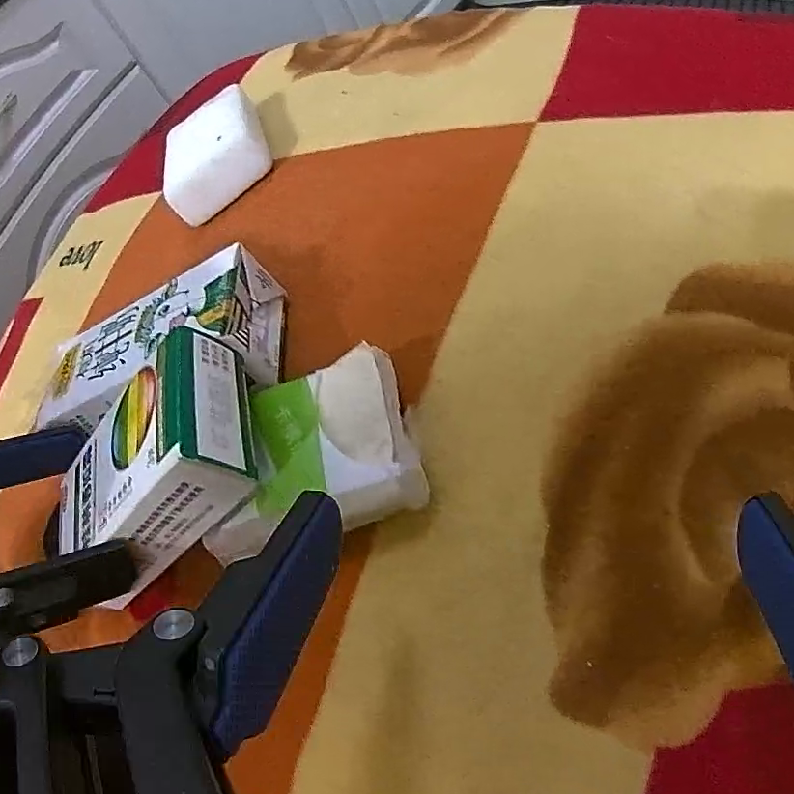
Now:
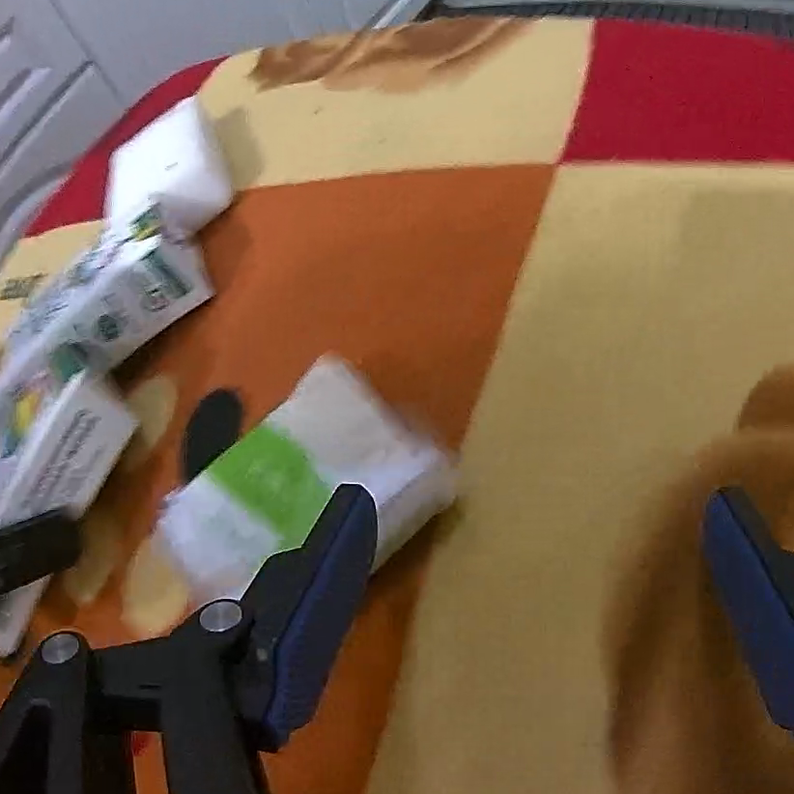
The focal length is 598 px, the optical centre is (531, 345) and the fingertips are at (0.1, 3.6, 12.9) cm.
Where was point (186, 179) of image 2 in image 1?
[232, 151]
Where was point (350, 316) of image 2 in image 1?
[359, 253]
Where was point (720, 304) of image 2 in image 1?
[659, 224]
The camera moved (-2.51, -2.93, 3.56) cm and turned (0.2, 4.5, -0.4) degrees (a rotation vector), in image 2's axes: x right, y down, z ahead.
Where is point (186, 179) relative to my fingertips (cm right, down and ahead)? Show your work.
In image 1: (232, 151)
Lens distortion: too large to triangulate
Depth by eye ≈ 21.3 cm
Right of the camera ≈ -14.4 cm
Down from the camera ≈ -6.9 cm
From the fingertips = (right, down, depth) − fingertips = (-14.4, -6.9, 21.3) − (0.1, 3.6, 12.9) = (-14.5, -10.5, 8.4) cm
Between the fingers? no
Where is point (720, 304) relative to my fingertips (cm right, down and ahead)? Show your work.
In image 1: (659, 224)
Lens distortion: small
With the camera's turn undone = (659, 224) rotated by (-0.2, -4.5, 0.4) degrees = (611, 229)
Shift in x = 611 − 720 = -109 px
Pixels from centre = 611 − 531 = 80 px
Depth = (focal length × move right − pixels from centre × move ahead) / shift = (598 × (-2.51) − 80 × 3.56) / (-109) = (-1500.98 − 284.8) / (-109) = -1785.78 / (-109) = 16.4 cm
Right of the camera ≈ 5.3 cm
Down from the camera ≈ -1.1 cm
From the fingertips = (right, down, depth) − fingertips = (5.3, -1.1, 16.4) − (0.1, 3.6, 12.9) = (5.2, -4.7, 3.5) cm
Between the fingers? no
